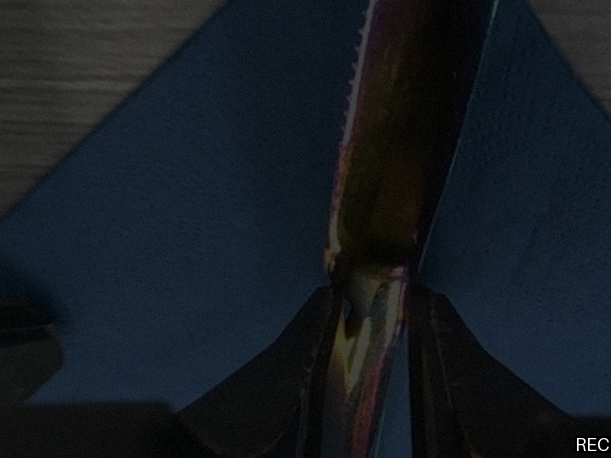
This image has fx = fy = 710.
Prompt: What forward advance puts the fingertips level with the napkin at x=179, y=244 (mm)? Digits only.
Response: 13

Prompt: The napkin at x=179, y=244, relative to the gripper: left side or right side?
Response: left

